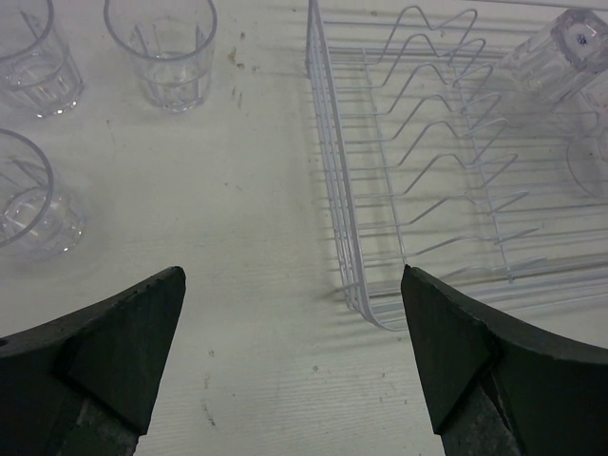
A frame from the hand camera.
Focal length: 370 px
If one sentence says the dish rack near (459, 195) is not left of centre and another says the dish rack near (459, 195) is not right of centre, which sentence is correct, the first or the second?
the first
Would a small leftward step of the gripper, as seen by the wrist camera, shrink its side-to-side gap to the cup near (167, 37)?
yes
